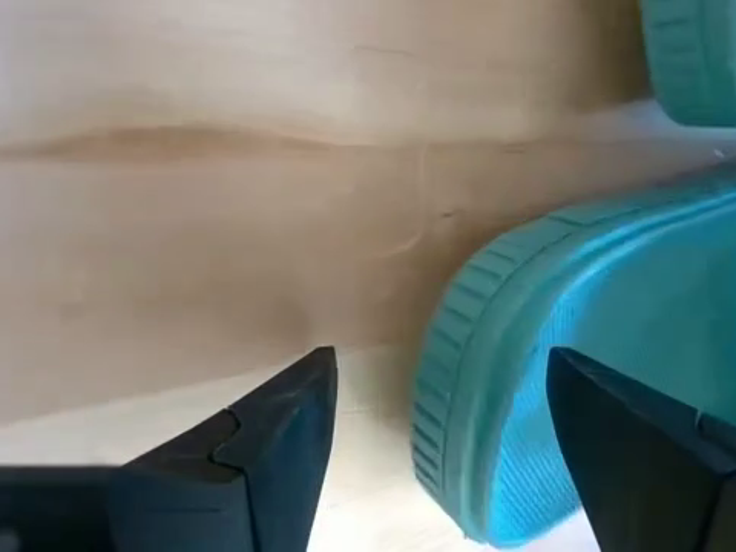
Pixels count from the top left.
<question>Can you tell me which is farther away, the point at x=684, y=427 or the point at x=488, y=433? Format: JSON</question>
<answer>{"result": "point at x=488, y=433"}</answer>
<question>Distance from camera to the point at x=370, y=468 minus distance to the point at x=520, y=255: what is it? Use cm. Format: JSON</question>
<answer>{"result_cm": 2.4}</answer>
<question>Depth to the point at x=445, y=180, please. Use cm. Format: JSON</question>
<answer>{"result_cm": 11.6}</answer>
<question>The point at x=394, y=28 is how far from the camera? Use cm. Format: JSON</question>
<answer>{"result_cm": 9.9}</answer>
<question>what's the real distance the point at x=445, y=180 to the point at x=411, y=215
Use cm. Format: JSON</question>
<answer>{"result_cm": 1.2}</answer>
